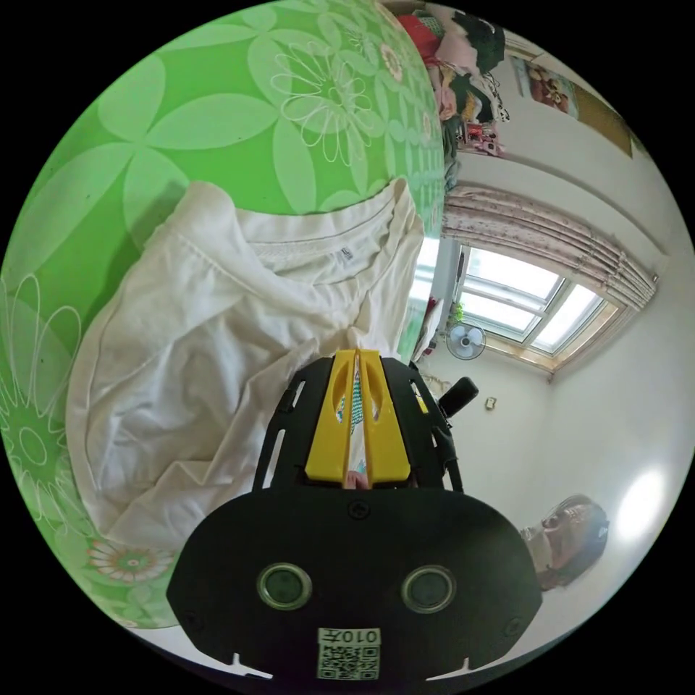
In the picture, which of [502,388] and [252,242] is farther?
[502,388]

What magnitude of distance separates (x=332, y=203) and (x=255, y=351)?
11.4 centimetres

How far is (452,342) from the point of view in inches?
91.75

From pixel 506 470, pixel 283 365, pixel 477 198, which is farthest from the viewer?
pixel 506 470

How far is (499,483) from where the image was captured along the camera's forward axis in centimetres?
200.4

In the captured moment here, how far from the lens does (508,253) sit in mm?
1291

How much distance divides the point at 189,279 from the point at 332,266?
0.330 ft

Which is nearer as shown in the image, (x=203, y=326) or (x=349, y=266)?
(x=203, y=326)

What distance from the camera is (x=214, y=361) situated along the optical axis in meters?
0.087

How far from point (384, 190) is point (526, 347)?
353.5 centimetres

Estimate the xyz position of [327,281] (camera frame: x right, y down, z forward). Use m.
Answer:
(-0.017, -0.055, 0.146)

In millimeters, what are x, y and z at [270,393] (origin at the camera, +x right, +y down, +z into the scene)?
(-51, 25, 123)

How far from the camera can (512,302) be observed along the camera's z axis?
2.044m

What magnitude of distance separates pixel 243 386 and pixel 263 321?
39mm

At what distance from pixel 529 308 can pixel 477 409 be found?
5.192ft

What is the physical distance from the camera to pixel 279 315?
0.382ft

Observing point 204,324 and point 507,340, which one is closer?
point 204,324

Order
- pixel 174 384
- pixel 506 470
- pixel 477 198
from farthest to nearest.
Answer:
pixel 506 470 > pixel 477 198 > pixel 174 384

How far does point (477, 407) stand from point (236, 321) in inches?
127.27

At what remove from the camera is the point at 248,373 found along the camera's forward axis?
10.9 centimetres

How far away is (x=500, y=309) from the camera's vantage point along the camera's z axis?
232.0 centimetres

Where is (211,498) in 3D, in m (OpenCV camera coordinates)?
(-0.088, 0.091, 0.090)

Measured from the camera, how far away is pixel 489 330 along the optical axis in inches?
103.97
